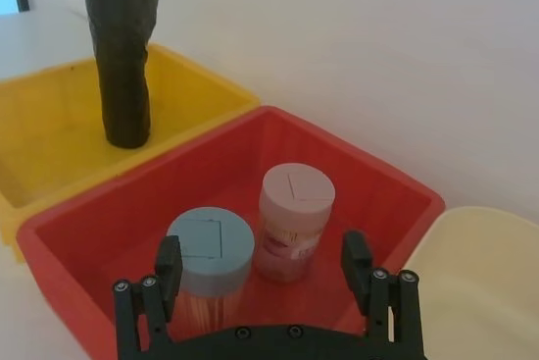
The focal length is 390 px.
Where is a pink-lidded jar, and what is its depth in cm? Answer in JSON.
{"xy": [296, 201], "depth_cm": 22.8}
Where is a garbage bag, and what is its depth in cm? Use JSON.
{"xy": [122, 5], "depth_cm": 28.2}
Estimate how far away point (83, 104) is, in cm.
38.1
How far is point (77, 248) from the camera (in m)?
0.241
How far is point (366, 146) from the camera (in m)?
0.364
